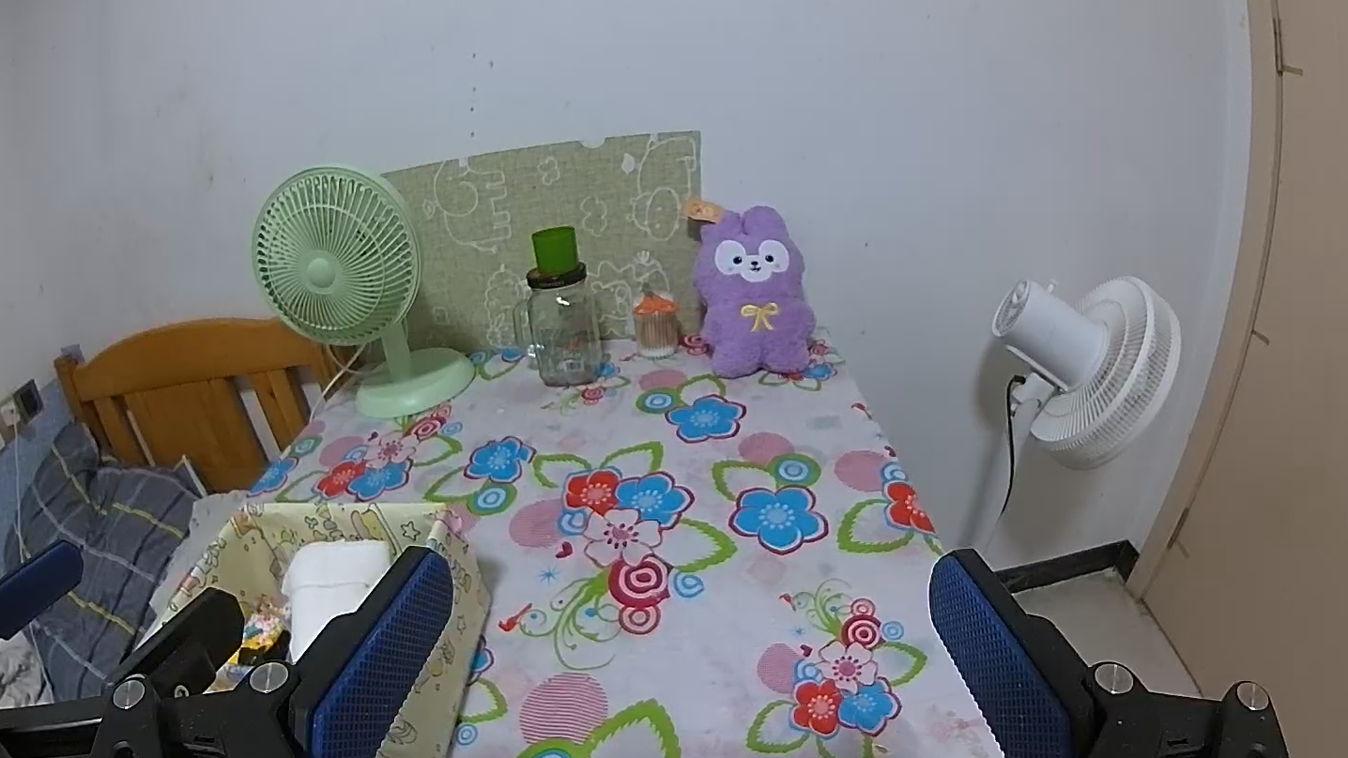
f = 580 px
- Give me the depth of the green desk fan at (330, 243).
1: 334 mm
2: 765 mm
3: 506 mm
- 3
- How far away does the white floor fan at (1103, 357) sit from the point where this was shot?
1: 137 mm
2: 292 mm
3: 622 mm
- 3
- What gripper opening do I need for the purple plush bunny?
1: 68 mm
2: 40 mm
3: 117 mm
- 3
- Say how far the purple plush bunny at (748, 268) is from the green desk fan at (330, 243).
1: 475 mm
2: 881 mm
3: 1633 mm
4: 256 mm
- 1
